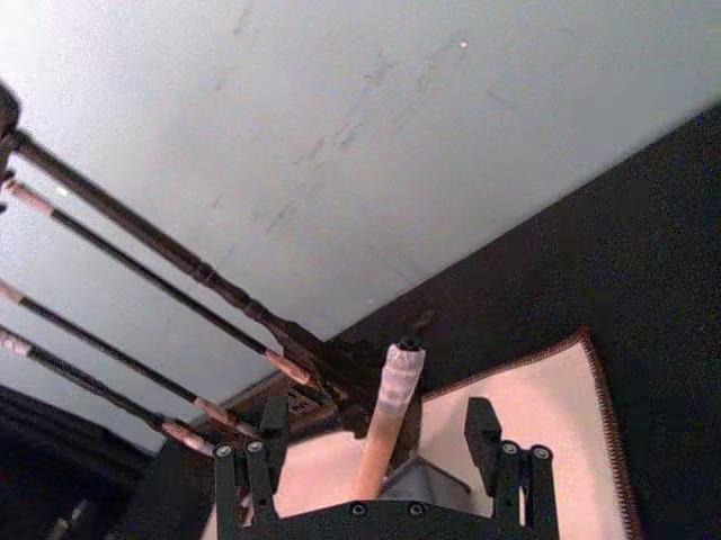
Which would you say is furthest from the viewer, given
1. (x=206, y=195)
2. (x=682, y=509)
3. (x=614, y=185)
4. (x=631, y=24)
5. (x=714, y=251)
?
(x=206, y=195)

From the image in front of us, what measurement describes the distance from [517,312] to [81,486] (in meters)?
1.04

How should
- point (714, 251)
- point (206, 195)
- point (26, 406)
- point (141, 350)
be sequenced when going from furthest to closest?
point (26, 406) > point (141, 350) > point (206, 195) > point (714, 251)

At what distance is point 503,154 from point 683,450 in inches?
9.82

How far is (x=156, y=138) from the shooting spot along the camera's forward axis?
42.8 centimetres

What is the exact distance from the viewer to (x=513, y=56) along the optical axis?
0.32m

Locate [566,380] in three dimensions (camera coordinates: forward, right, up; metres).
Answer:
(0.267, 0.126, -0.067)

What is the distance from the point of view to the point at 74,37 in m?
0.37

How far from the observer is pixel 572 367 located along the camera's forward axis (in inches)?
10.60

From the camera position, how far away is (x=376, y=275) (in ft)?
1.64

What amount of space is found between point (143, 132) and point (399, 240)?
0.27m

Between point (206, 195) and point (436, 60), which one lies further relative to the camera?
point (206, 195)

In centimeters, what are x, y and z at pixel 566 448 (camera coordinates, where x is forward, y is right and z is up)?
(24.3, 11.5, -9.9)

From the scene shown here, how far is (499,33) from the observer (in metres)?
0.31

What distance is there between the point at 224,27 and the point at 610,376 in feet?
1.19

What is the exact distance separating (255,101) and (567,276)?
290 millimetres

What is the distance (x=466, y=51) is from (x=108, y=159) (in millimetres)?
366

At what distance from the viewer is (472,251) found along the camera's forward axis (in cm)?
44.8

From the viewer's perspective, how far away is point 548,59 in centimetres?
31.5

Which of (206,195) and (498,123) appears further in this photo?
(206,195)

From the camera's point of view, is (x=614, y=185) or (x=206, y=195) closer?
(x=614, y=185)

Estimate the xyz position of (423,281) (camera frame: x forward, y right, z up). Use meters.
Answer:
(0.491, 0.072, -0.013)

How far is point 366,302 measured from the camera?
1.756 ft
